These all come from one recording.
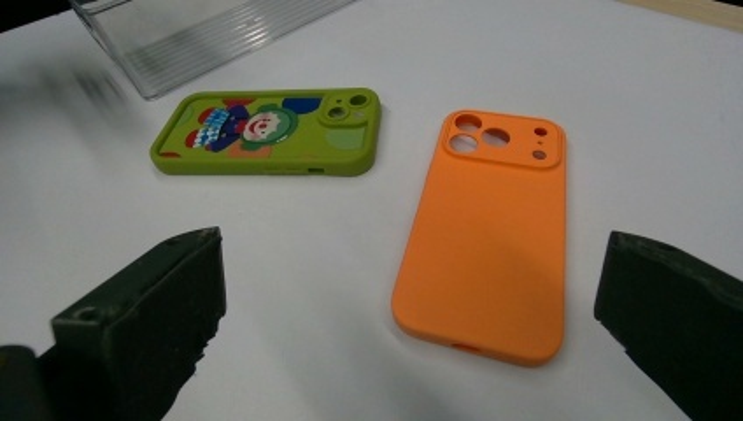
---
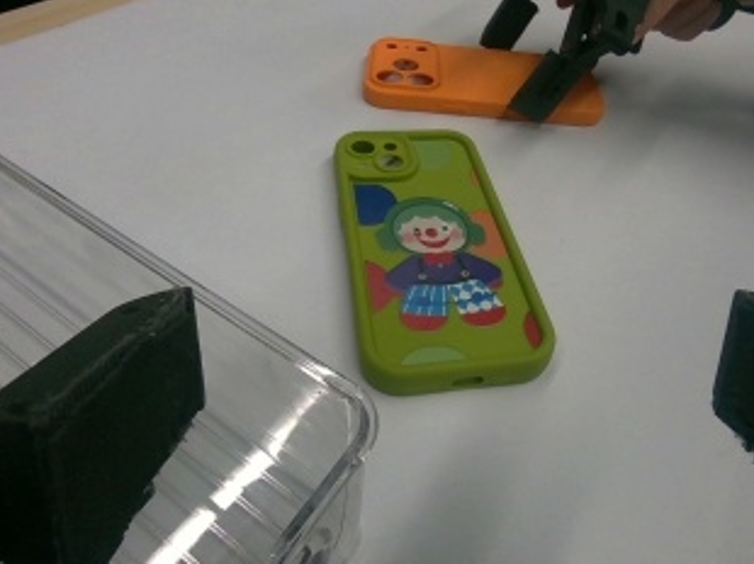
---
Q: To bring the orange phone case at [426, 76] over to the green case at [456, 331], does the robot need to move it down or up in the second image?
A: Down.
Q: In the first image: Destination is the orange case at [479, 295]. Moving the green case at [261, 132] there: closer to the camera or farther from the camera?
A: Closer.
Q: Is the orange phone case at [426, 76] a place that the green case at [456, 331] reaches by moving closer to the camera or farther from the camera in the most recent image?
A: Farther.
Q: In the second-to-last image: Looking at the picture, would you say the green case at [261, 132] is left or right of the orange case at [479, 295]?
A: Left.
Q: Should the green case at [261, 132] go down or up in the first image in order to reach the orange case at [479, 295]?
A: Down.
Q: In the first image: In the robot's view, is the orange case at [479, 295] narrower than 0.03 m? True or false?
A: False.
